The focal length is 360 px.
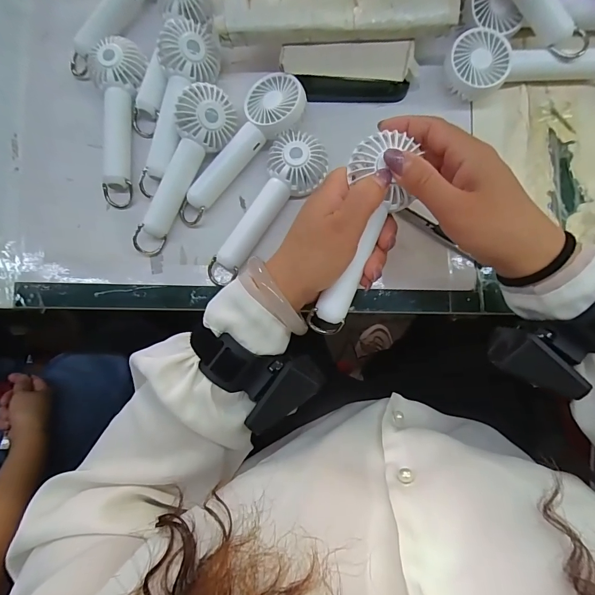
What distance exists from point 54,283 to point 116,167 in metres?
0.133

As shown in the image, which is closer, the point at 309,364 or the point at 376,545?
the point at 376,545

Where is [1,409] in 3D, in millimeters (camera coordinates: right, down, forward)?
(-413, 157, 506)

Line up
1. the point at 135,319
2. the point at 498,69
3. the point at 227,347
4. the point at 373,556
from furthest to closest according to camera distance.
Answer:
the point at 135,319 > the point at 498,69 > the point at 227,347 > the point at 373,556

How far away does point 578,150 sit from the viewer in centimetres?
34.6

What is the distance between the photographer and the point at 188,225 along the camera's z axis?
358mm

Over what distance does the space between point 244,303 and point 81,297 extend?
0.676ft

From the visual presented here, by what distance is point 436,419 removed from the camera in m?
0.324

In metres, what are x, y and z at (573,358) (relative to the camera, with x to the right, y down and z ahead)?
(0.191, 0.042, 0.250)

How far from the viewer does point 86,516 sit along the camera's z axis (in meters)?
0.235

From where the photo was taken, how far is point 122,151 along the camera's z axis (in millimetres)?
360

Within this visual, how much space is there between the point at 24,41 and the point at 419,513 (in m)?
0.568

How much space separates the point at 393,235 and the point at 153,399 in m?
0.213

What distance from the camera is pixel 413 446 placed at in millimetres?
244

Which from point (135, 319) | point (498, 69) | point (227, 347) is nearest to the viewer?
point (227, 347)

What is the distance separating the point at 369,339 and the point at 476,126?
58.2 centimetres

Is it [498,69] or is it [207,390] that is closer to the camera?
[207,390]

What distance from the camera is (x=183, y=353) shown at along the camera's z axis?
0.267 metres

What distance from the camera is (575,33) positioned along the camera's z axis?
32.2cm

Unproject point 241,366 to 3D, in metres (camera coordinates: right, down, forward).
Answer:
(-0.041, 0.050, 0.261)

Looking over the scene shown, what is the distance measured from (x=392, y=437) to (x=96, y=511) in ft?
0.666

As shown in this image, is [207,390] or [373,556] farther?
[207,390]

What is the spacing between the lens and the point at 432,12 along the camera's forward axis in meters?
0.314
